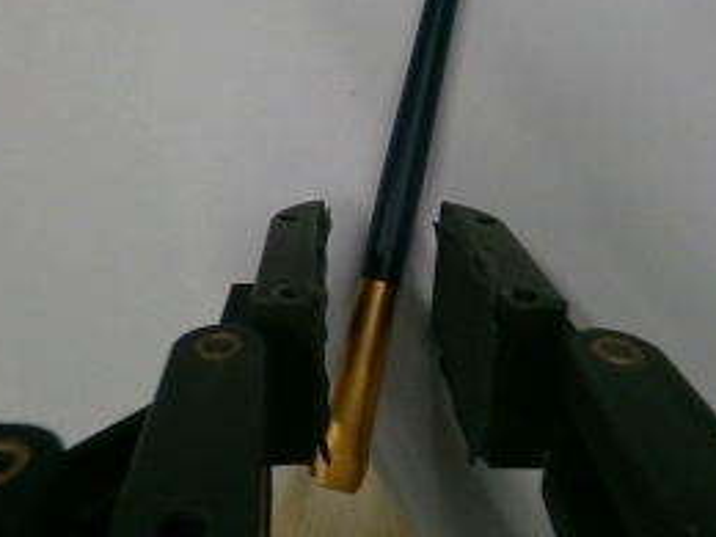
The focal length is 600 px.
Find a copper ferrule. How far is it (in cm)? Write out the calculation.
Location: (340, 475)
Edge pixels: (336, 487), (385, 284)
Apparent size = sqrt((385 - 336)^2 + (487 - 284)^2) = 209 px
True size: about 3.5 cm
Depth = focal length * true size / apparent size = 600 * 3.5 / 209 = 10.0 cm
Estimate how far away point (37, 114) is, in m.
0.138
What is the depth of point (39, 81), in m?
0.141
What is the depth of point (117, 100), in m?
0.136
